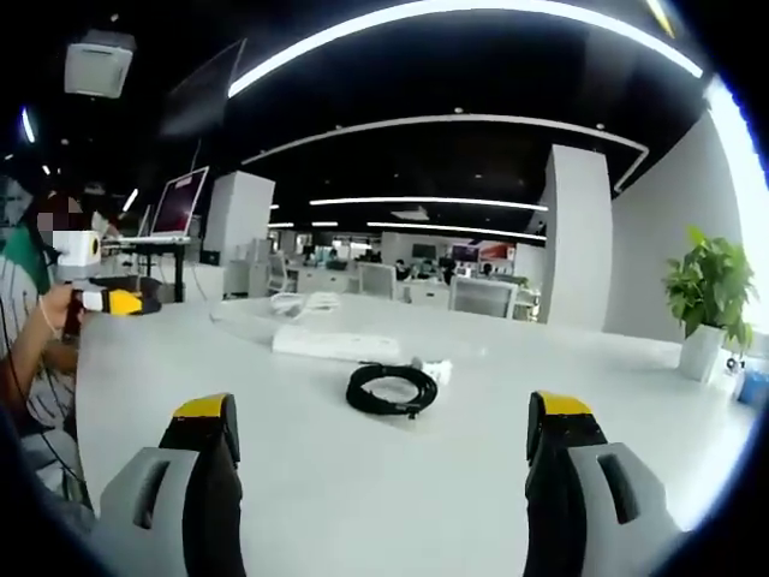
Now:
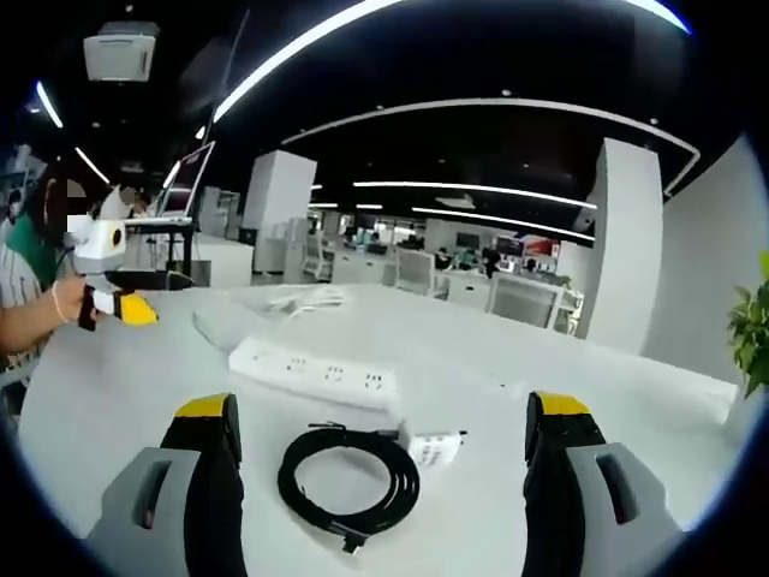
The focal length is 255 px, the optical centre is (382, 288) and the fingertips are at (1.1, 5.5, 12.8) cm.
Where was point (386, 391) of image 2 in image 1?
[393, 351]
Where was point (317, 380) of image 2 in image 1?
[344, 346]
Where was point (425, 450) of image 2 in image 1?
[432, 370]
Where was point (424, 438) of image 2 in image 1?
[430, 362]
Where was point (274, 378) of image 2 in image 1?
[311, 350]
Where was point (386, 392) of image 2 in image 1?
[393, 352]
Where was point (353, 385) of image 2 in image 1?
[370, 347]
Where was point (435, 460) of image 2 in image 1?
[438, 380]
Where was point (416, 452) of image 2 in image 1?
[427, 371]
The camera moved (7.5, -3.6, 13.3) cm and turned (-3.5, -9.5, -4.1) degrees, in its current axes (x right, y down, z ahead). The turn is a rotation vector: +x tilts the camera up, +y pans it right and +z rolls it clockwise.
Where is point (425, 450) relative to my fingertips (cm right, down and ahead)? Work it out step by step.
Match in image 1: (432, 370)
Lens distortion: too large to triangulate
Depth by eye: about 17.5 cm
Right of the camera: about 3.5 cm
Down from the camera: about 13.2 cm
Offset = (right, down, depth) - fingertips = (3.5, 13.2, 17.5) - (1.1, 5.5, 12.8) = (2.4, 7.7, 4.7) cm
Between the fingers? no
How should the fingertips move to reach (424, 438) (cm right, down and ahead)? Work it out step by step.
Match in image 1: (430, 362)
Lens distortion: too large to triangulate
Depth by eye: about 17.8 cm
Right of the camera: about 3.4 cm
Down from the camera: about 12.1 cm
Offset = (right, down, depth) - fingertips = (3.4, 12.1, 17.8) - (1.1, 5.5, 12.8) = (2.3, 6.6, 5.0) cm
Between the fingers? no
